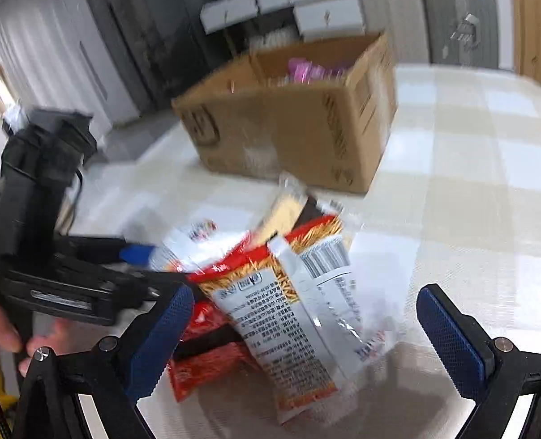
> Which is more close to camera, the point at (483, 241) or the orange-and-white snack bag at (291, 317)?
orange-and-white snack bag at (291, 317)
> Which is more close to camera, the point at (417, 143) or the point at (108, 29)?
point at (417, 143)
> Which is more close to camera, the point at (162, 130) or the point at (190, 377)?
point at (190, 377)
> Which is more close to camera, the point at (490, 237) or the point at (214, 288)?
point at (214, 288)
